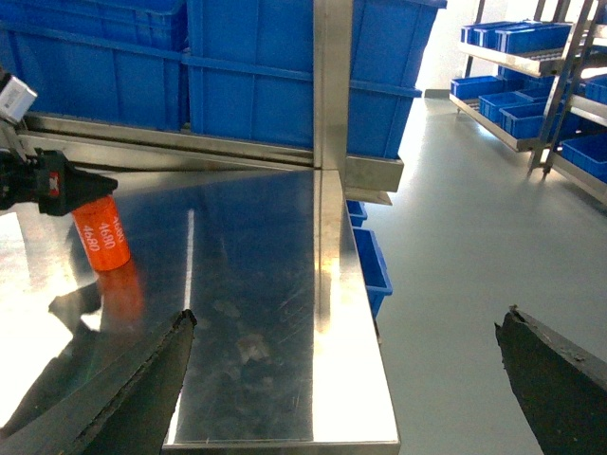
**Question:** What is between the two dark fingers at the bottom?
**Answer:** Nothing, they are empty

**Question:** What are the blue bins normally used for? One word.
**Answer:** Storage

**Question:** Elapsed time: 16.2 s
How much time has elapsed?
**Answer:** The elapsed time is 16.2 s.

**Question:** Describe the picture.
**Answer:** A dark-topped metal work surface has an orange-red cylinder and a robotic gripper at its left, with blue containers and metal shelving around it.

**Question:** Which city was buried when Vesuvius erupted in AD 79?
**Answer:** Pompeii was buried by the eruption of Vesuvius in AD 79.

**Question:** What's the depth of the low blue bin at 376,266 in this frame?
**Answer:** ~121.4 centimeters

